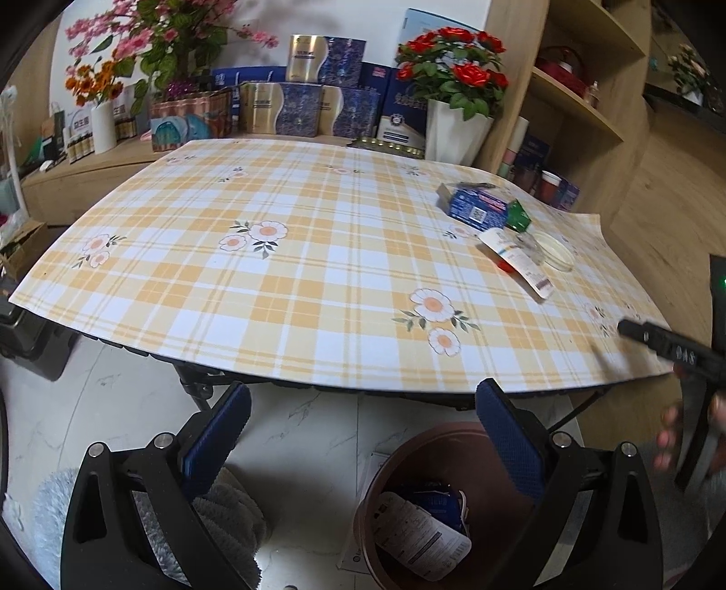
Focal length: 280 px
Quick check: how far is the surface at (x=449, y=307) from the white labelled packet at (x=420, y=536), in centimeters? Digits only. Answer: 32.6
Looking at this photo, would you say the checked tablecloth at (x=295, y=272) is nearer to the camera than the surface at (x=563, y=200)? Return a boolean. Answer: True
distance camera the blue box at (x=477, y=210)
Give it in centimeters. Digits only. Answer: 35.3
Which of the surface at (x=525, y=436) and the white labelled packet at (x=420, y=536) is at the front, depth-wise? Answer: surface at (x=525, y=436)
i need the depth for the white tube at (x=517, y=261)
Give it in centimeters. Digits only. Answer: 28.6
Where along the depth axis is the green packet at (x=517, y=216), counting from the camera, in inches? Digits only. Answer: 15.7
